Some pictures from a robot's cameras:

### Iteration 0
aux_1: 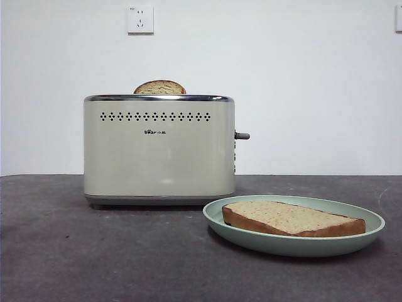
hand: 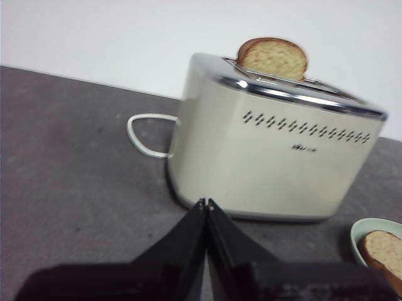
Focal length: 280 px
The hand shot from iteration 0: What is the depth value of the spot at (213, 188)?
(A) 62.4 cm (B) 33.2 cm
B
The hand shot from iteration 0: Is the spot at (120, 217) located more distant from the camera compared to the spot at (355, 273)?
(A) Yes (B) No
A

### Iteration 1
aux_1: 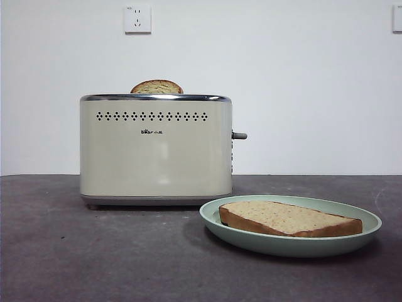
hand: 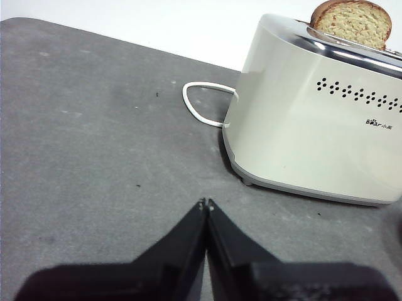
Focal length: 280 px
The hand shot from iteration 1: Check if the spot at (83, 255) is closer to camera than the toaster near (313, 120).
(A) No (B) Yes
B
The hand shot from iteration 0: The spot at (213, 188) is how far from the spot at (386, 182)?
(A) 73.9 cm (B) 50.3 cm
B
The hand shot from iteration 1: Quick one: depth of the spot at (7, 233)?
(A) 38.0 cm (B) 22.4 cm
B
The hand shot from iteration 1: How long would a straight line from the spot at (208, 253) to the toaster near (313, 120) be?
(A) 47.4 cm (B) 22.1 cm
B
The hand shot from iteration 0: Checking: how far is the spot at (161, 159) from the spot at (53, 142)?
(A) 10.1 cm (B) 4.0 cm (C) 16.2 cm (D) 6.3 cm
C
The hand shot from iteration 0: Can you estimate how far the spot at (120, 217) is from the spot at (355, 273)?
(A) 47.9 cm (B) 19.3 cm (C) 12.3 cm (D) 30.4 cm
D
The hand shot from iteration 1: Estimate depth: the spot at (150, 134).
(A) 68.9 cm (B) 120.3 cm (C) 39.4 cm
C
